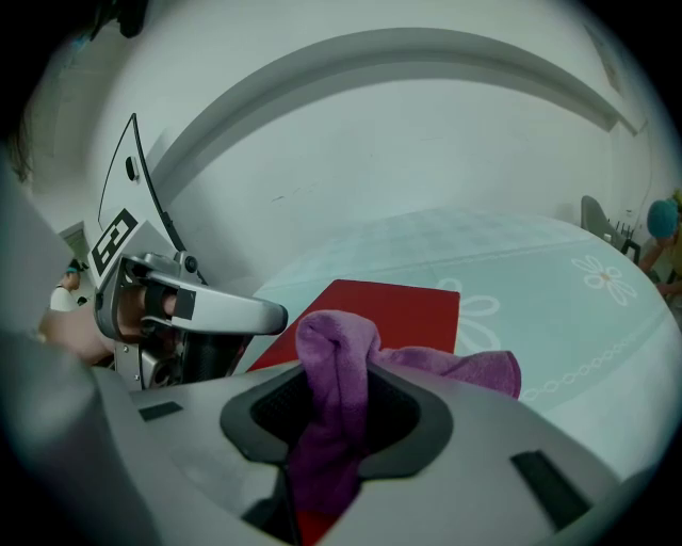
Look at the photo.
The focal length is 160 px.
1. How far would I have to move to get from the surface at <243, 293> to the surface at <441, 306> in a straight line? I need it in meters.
approx. 1.138 m
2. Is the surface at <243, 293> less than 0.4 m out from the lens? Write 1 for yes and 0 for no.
0
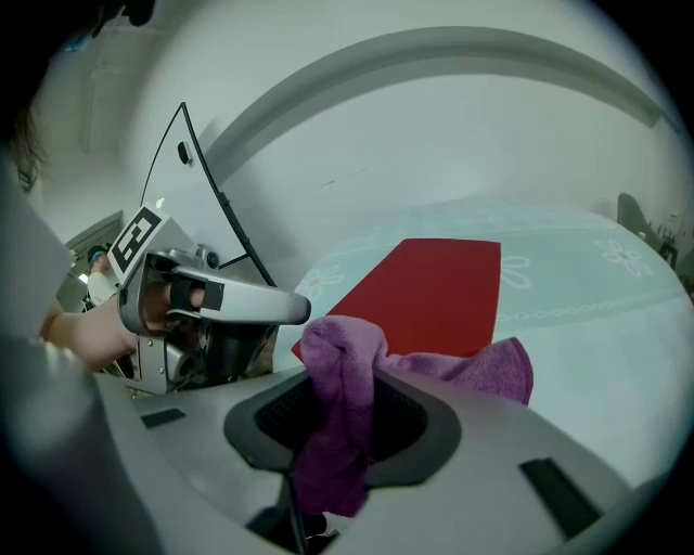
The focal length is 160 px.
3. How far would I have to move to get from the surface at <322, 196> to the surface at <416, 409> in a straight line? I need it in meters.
approx. 0.877 m
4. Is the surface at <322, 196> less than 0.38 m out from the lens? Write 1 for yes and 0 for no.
0
